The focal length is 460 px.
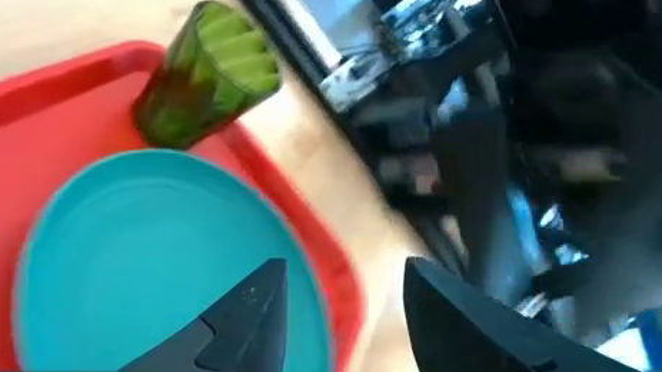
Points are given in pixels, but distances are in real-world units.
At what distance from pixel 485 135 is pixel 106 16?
1.278 feet

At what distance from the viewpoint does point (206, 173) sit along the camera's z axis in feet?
1.25

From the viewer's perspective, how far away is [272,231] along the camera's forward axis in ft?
1.34

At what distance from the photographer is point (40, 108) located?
322 mm

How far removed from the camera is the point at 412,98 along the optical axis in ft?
2.12

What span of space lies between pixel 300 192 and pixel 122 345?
0.938 feet

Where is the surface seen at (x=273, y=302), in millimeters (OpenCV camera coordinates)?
(-11, 21, 83)

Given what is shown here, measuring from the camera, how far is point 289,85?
62.6 cm

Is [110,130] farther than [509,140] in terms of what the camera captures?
Yes

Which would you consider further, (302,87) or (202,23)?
(302,87)

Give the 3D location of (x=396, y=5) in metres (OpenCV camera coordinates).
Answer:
(0.486, -1.348, 3.542)

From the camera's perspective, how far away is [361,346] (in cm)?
48.3

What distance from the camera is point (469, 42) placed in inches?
23.61

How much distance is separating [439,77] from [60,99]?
1.498ft

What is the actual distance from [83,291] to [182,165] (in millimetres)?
123

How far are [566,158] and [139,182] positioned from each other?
0.914 ft

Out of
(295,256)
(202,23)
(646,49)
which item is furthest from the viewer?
(295,256)

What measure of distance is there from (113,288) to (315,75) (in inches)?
17.55

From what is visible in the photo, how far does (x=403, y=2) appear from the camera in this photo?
3.56 m

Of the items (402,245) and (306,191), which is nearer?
(306,191)

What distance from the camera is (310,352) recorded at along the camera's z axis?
14.72 inches

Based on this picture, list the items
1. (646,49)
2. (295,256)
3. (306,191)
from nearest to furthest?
(646,49), (295,256), (306,191)

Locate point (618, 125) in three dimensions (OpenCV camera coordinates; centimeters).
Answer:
(9.8, -2.0, 16.3)
